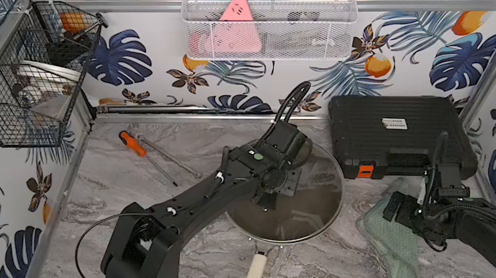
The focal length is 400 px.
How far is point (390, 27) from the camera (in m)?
1.02
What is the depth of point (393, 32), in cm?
103.5
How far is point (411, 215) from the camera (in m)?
0.84
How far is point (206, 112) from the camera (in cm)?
131.0
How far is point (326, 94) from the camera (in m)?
1.21
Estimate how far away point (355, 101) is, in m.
1.20
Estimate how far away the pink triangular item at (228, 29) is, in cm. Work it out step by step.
Endpoints: (228, 5), (228, 53)
Actual size ≈ 10.7 cm
Apparent size = 53 - 5 = 48 px
Distance from the camera = focal length * actual size / apparent size = 400 * 10.7 / 48 = 89.2 cm
